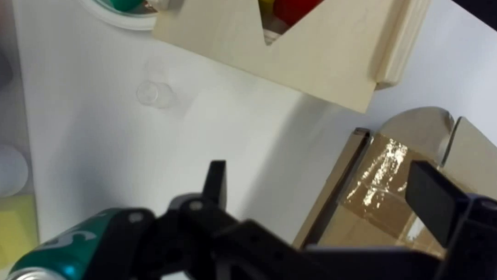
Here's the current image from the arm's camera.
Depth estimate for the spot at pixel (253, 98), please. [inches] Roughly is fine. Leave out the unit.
12

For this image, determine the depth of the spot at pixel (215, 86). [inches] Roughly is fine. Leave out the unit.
12

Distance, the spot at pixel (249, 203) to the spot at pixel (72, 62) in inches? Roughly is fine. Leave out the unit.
8

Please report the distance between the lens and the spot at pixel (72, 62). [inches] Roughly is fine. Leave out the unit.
13

